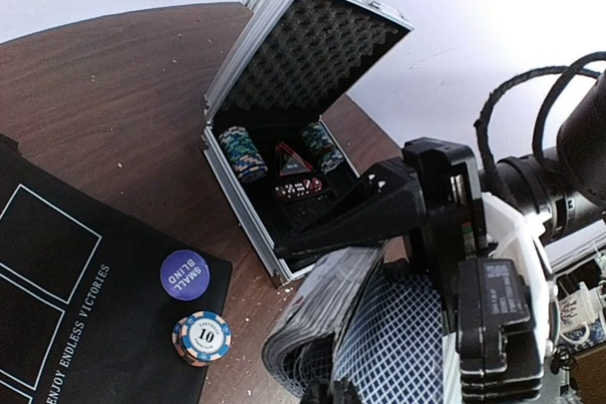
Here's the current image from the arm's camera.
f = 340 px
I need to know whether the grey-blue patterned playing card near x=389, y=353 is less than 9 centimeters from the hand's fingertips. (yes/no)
Yes

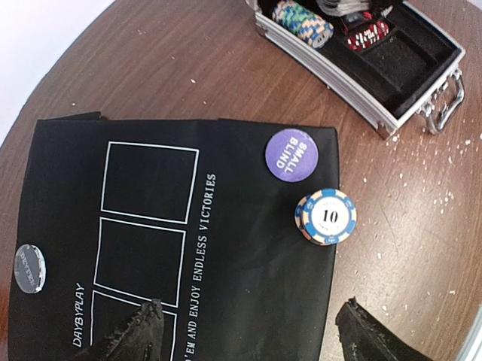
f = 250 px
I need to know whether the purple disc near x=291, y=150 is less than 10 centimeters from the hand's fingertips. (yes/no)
No

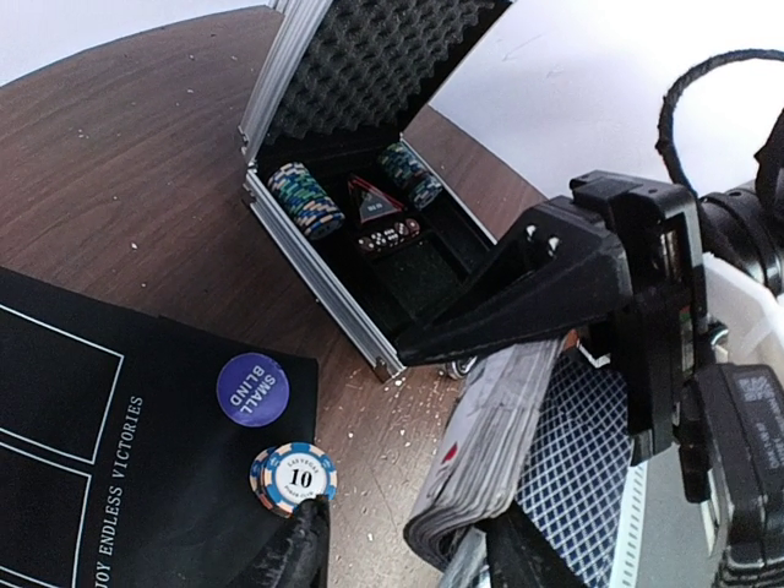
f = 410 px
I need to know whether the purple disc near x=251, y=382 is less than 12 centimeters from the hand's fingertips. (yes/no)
No

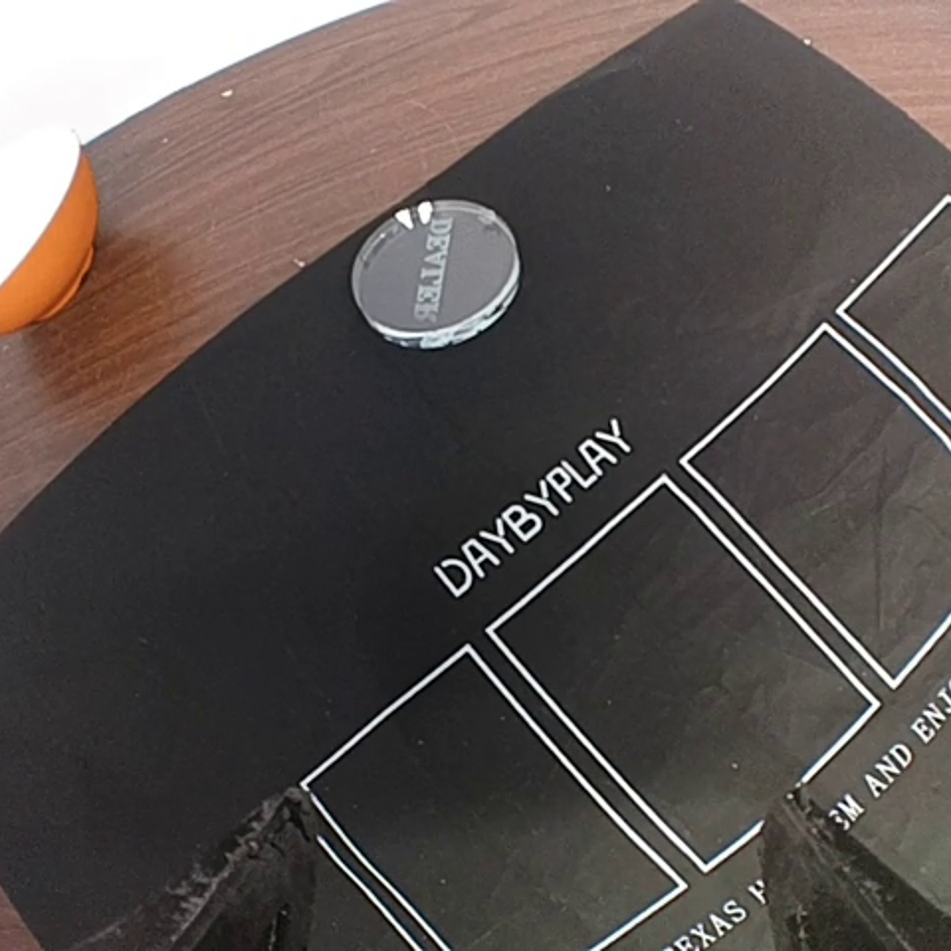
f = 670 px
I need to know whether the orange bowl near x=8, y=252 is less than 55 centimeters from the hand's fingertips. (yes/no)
Yes

